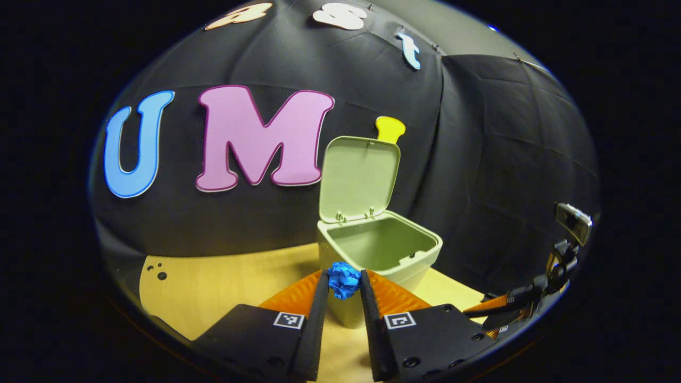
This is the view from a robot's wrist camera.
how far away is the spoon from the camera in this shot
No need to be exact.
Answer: Not found.
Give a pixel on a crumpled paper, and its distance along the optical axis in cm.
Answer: (343,279), 13 cm
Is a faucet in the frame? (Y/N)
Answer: N.
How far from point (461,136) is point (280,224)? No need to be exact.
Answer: ~85 cm.
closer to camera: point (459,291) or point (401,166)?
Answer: Point (459,291).
